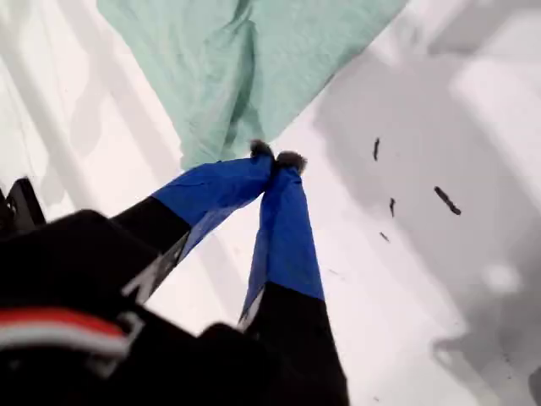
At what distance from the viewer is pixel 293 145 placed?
0.266m

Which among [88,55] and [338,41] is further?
[88,55]

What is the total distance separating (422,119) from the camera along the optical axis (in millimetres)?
209

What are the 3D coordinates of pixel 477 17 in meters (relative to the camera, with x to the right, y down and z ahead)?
(0.092, -0.082, 0.184)

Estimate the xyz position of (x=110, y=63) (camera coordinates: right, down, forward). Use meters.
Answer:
(-0.146, -0.129, 0.388)

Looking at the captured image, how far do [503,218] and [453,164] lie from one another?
0.109ft

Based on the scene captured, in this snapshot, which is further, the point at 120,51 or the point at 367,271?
the point at 120,51

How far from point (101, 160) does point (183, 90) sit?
0.553ft

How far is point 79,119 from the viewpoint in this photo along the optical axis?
1.480 ft

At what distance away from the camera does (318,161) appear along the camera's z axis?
256 mm

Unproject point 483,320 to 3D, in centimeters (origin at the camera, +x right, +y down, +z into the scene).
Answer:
(10.7, 5.9, 20.9)

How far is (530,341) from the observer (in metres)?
0.195

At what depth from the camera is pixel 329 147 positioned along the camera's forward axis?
0.249 metres

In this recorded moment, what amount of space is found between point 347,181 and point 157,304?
269 mm

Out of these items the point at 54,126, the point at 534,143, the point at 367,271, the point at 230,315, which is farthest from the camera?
the point at 54,126

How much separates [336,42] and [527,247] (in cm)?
13.7

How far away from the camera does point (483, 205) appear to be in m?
0.198

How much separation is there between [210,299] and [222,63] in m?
0.198

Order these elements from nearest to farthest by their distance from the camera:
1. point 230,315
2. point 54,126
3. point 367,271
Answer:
point 367,271 < point 230,315 < point 54,126

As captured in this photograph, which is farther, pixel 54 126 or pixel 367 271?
pixel 54 126

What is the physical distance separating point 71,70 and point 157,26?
0.567 ft

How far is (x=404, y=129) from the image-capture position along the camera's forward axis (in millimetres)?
216

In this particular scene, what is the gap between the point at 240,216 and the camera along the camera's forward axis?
12.33 inches
